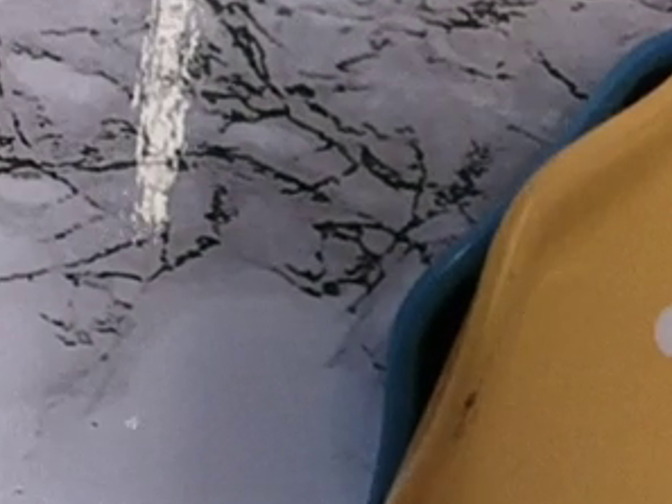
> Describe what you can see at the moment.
A yellow-tan object with a wavy blue edge behind it sits at the right, against a pale grey surface with black branching marks and a bright white streak.
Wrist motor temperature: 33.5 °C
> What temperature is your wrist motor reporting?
My wrist motor is reporting 33.5 °C.
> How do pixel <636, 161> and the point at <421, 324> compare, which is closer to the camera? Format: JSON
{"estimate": "pixel <636, 161>"}
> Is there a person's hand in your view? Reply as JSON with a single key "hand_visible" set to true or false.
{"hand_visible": false}
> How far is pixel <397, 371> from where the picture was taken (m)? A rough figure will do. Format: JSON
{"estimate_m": 0.13}
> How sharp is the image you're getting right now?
It's somewhat soft and grainy, with fine details slightly blurred.
